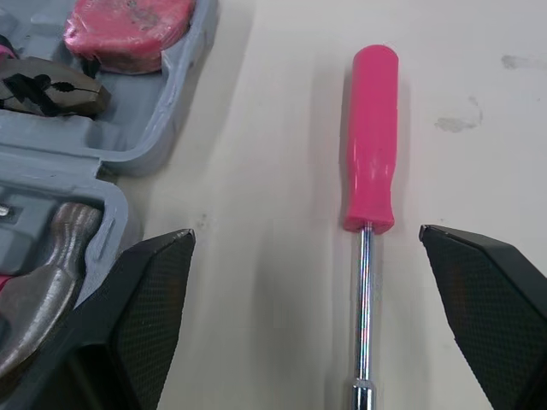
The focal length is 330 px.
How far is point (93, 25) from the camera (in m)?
0.16
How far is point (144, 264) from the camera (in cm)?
7.0
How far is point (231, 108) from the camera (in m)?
0.17
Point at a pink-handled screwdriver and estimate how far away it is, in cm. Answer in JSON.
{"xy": [373, 102], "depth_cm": 14.7}
